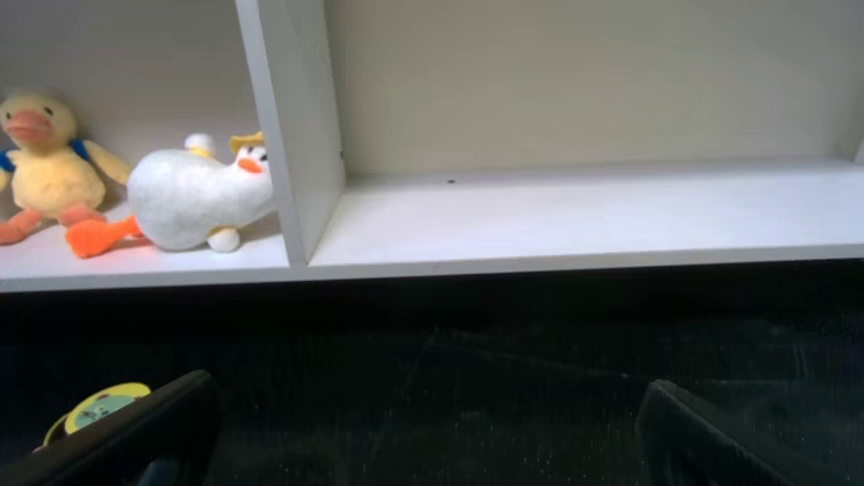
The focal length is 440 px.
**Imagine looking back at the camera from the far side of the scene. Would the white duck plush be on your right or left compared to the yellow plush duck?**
left

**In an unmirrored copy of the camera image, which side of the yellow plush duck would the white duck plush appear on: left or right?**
right

